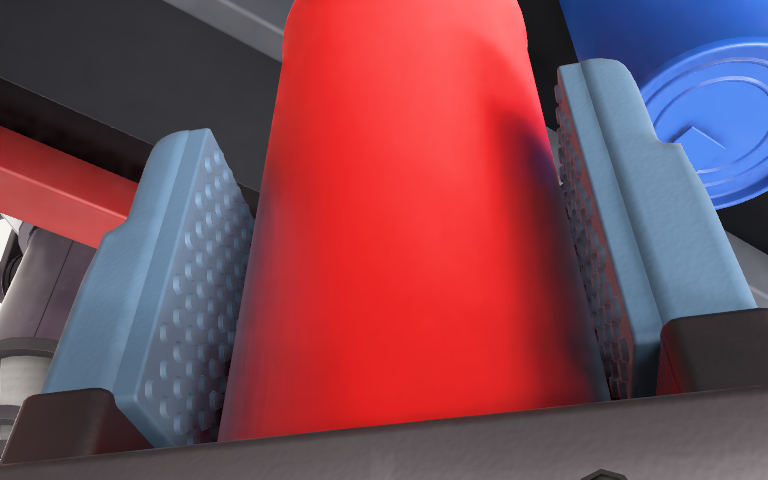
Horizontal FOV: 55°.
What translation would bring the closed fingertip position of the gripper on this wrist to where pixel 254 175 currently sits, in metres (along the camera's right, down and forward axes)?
(-0.063, -0.020, 0.215)

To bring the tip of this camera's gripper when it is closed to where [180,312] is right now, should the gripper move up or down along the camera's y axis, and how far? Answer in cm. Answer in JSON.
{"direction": "down", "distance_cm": 2.0}

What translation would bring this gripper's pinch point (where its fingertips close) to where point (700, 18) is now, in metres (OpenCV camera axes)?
(0.079, -0.047, 0.059)

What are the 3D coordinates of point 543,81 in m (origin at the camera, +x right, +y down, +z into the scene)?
(0.067, -0.066, 0.308)

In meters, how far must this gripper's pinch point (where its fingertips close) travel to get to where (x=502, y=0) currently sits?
0.052

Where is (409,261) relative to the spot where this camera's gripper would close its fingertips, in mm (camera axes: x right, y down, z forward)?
(0, 13, -38)

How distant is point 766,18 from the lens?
189 mm

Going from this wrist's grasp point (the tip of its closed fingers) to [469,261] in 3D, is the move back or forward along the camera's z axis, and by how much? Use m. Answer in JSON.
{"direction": "back", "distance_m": 0.037}

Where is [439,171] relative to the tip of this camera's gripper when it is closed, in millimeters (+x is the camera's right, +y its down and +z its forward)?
(5, 0, -25)

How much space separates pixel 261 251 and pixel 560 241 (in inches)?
1.76

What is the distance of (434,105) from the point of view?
11.6 centimetres

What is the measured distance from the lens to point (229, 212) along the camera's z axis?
0.411 ft

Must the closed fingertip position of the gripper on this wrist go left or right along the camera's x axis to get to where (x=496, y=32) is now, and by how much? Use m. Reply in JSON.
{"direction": "right", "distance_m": 0.019}

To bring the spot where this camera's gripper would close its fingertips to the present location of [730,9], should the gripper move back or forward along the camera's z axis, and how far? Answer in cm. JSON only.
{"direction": "forward", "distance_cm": 5.9}

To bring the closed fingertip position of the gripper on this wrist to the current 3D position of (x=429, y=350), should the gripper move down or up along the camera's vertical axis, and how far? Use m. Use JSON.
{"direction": "down", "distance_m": 0.023}

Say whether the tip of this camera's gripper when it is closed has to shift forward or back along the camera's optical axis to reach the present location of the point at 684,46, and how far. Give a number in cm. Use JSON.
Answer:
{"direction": "forward", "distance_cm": 5.4}

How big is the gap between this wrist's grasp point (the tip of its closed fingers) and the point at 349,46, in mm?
26

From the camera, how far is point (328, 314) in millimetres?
91

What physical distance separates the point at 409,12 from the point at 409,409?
8.2cm

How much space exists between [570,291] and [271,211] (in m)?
0.047
